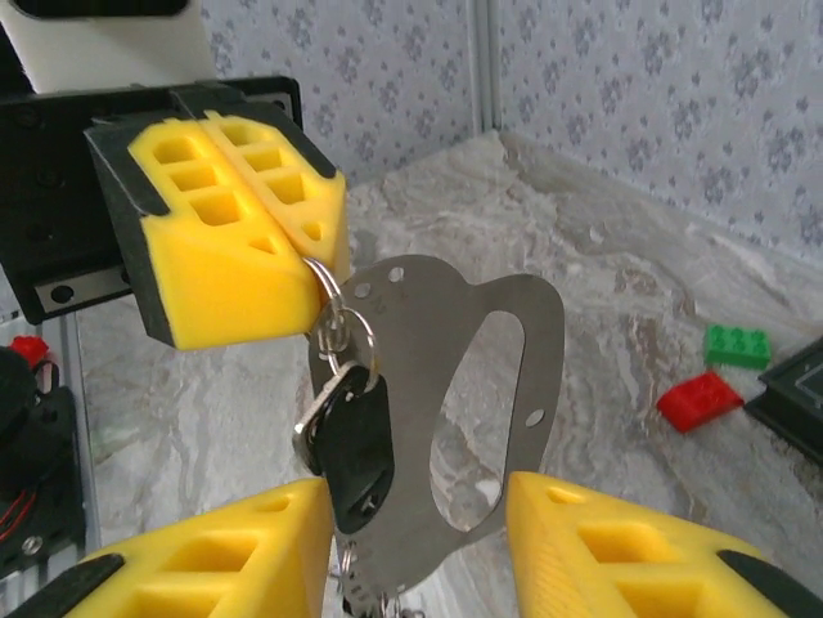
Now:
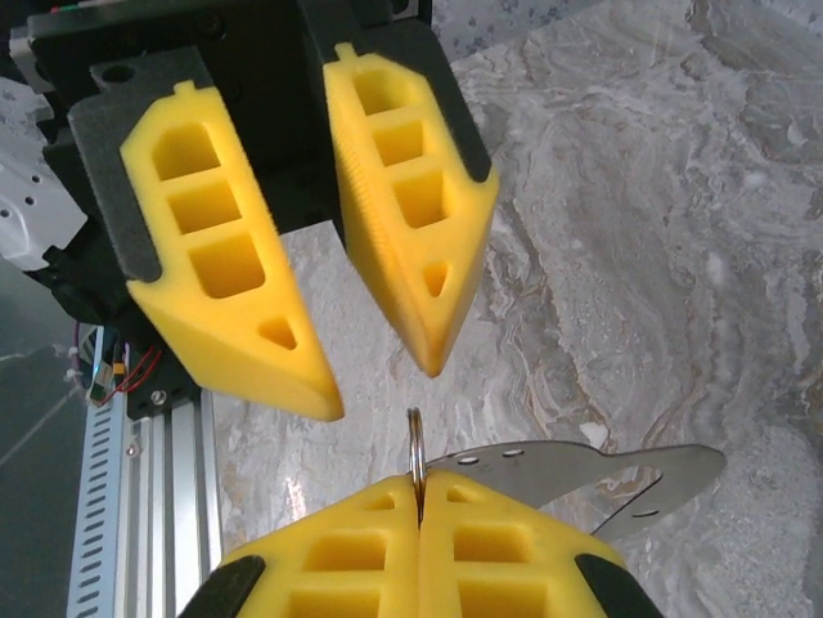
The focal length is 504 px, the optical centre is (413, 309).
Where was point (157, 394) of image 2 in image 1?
[31, 542]
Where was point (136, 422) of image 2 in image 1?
[3, 581]
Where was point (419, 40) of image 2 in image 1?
moved
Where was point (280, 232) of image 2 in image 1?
moved
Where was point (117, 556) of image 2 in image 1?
out of view
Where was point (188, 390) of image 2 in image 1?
[71, 530]
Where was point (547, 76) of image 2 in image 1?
[404, 206]
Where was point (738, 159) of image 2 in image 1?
[560, 255]
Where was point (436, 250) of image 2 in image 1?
moved
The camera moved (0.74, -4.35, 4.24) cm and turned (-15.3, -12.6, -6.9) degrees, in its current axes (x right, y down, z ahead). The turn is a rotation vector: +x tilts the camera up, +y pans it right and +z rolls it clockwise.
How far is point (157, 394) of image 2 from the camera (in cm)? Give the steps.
In image 1: (31, 542)
Lens distortion: small
Without the rotation = (31, 542) rotated by (15.3, 12.6, 6.9) degrees = (188, 344)
Shift in y = 344 - 394 = -50 px
Pixels from centre = 344 - 309 = 35 px
Depth = (focal length · move down - pixels from centre · move ahead) / shift = (504 · (-4.35) - 35 · 4.24) / (-50) = (-2192.4 - 148.4) / (-50) = -2340.8 / (-50) = 46.8 cm
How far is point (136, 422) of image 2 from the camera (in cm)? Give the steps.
In image 1: (3, 581)
Lens distortion: small
Without the rotation = (3, 581) rotated by (15.3, 12.6, 6.9) degrees = (169, 369)
Shift in y = 369 - 422 = -53 px
Pixels from centre = 369 - 309 = 60 px
Depth = (focal length · move down - pixels from centre · move ahead) / shift = (504 · (-4.35) - 60 · 4.24) / (-53) = (-2192.4 - 254.4) / (-53) = -2446.8 / (-53) = 46.2 cm
